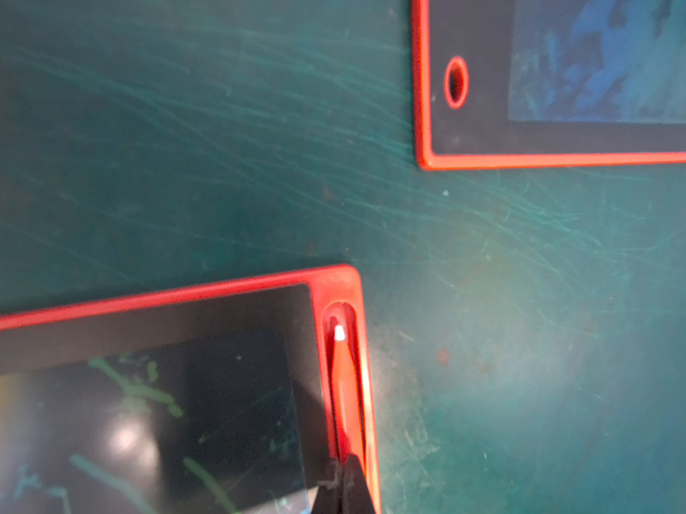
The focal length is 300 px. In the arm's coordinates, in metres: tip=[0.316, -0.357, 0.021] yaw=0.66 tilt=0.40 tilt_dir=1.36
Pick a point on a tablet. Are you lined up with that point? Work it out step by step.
Tablet: pixel (549, 82)
Going straight down, the gripper lands at: (342, 456)
Gap right in the picture ≈ 0.068 m
Gap up in the picture ≈ 0.108 m
Picture right, in the arm's axes = (cos(yaw), sin(yaw)) = (cos(0.66), sin(0.66)) = (0.790, 0.613)
Picture up, in the arm's axes = (-sin(yaw), cos(yaw)) = (-0.613, 0.790)
Move = gap right × picture right + gap up × picture up = 0.068 × (0.790, 0.613) + 0.108 × (-0.613, 0.790) = (-0.012, 0.127) m
New position = tip + move = (0.316, -0.357) + (-0.012, 0.127) = (0.304, -0.230) m
Length of the move = √((-0.012)² + 0.127²) = 0.128 m
Lined up (within 0.02 m)? 0.128 ≥ 0.02, so no
